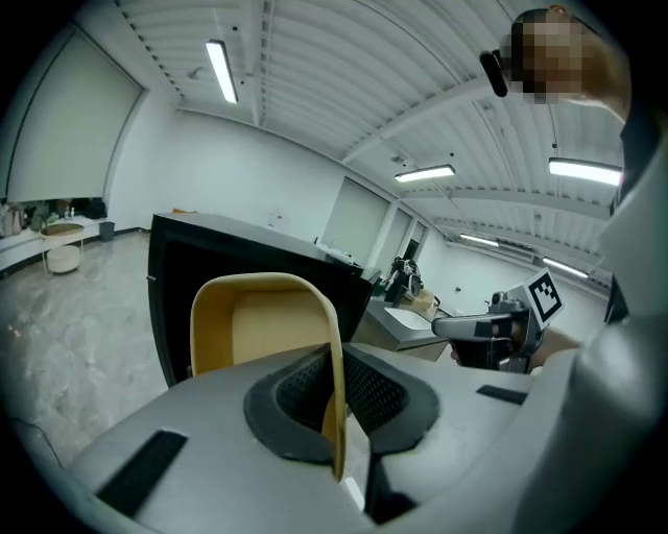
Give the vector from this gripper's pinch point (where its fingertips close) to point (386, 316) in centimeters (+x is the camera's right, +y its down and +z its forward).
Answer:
(33.2, 28.2, 88.0)

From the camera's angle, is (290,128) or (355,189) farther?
(355,189)

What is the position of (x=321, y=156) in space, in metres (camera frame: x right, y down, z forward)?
(-0.292, -2.378, 3.006)

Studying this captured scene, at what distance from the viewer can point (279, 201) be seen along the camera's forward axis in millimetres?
2958

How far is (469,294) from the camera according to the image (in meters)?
3.866

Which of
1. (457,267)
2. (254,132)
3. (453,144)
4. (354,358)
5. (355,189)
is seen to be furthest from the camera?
(457,267)

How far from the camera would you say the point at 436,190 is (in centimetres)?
288.8

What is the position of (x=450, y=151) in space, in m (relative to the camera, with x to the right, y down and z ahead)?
(1.637, -1.638, 1.646)

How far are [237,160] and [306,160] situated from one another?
139.1cm

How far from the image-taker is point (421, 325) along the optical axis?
101.1 centimetres

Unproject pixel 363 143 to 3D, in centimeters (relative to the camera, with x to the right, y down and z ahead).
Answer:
(48.2, -210.2, 226.3)

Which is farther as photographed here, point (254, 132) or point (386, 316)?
point (254, 132)

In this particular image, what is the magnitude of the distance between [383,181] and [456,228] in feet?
7.970

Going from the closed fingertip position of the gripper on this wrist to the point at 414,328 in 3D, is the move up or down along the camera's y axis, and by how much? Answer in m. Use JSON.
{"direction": "down", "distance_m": 0.359}

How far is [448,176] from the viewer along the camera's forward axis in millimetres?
2223

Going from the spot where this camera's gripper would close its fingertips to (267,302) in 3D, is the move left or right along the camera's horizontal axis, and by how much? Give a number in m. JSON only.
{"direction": "left", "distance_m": 0.068}

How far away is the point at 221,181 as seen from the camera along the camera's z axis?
7.972 ft

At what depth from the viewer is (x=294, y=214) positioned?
3.145 meters

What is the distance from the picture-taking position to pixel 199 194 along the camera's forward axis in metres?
2.322

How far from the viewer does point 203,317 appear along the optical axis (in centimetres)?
11.8

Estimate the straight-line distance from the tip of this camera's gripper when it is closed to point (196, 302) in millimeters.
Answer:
135

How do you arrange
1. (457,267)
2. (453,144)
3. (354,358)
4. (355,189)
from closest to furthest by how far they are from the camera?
(354,358) → (453,144) → (355,189) → (457,267)

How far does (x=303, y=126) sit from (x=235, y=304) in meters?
3.562

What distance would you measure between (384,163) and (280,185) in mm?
2154

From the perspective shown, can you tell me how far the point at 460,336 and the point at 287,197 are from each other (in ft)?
11.178

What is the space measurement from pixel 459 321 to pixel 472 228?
4663mm

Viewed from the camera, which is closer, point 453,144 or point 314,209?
point 453,144
